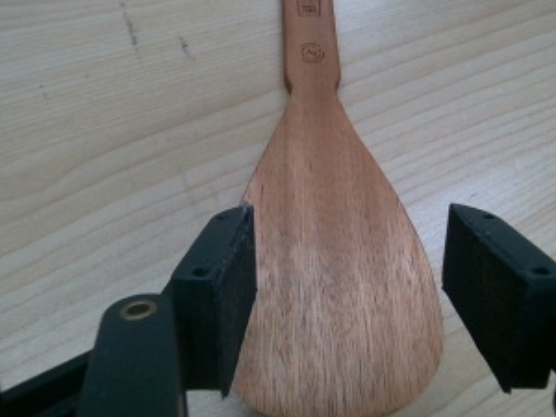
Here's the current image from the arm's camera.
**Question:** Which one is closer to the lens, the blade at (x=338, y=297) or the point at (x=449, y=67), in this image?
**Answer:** The blade at (x=338, y=297), I think.

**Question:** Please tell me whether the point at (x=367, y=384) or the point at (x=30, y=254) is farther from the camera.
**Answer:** It would be the point at (x=30, y=254).

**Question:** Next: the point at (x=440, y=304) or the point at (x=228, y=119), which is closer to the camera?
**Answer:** The point at (x=440, y=304), it seems.

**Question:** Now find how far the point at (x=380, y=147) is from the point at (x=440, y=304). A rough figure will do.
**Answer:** Looks like 7 cm.

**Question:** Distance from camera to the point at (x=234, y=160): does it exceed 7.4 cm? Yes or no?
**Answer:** Yes

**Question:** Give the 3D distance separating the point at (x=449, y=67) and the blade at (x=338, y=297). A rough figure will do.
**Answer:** The distance is about 13 cm.

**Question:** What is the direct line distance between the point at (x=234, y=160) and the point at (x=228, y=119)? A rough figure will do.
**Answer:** About 2 cm.

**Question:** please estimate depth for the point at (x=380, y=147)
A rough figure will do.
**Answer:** Depth: 17 cm.

